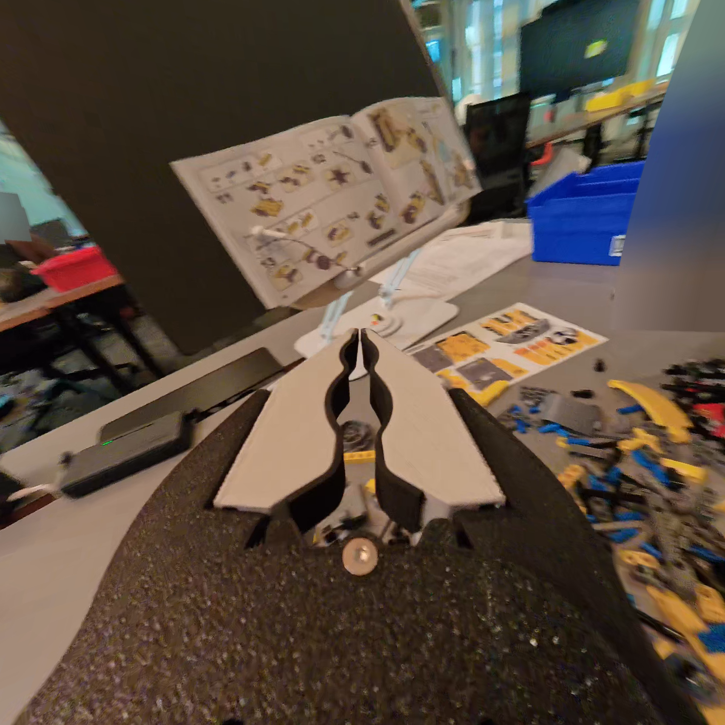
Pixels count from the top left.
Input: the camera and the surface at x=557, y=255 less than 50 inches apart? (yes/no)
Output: Yes
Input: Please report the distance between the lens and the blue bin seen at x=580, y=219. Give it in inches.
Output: 17.8
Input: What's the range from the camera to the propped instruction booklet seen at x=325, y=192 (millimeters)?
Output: 280
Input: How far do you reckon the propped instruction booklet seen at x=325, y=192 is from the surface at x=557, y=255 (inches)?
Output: 16.8
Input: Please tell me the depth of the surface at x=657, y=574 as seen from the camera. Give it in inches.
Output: 6.7
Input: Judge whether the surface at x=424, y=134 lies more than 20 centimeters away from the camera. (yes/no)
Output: Yes
